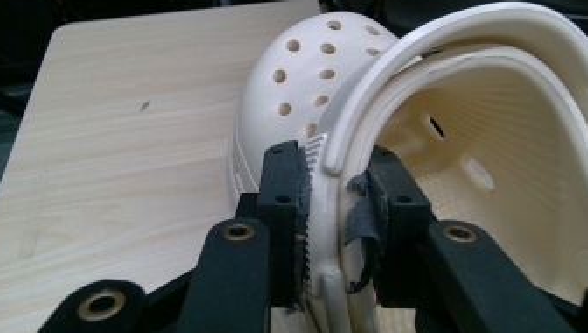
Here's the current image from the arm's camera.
is point (179, 67) behind point (67, 265) depth-wise
Reply YES or NO.
YES
Does point (149, 151) appear deeper in the image than point (487, 244)? Reply YES or NO.
YES
Relative to point (235, 325), how far back does point (135, 53) sit, in m?
0.391
Quick check: how far is point (67, 265) from point (149, 151), in m?
0.112
What's the distance from my viewpoint to point (475, 4), in m?
0.280
